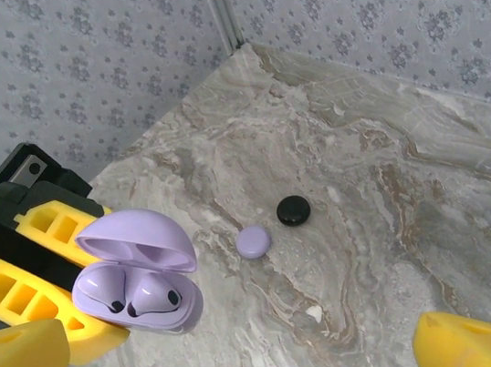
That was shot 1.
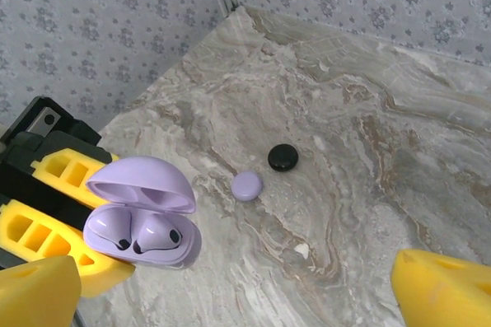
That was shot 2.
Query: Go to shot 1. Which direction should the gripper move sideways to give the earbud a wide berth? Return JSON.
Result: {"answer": "right"}
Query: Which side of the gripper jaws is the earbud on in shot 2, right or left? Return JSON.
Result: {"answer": "left"}
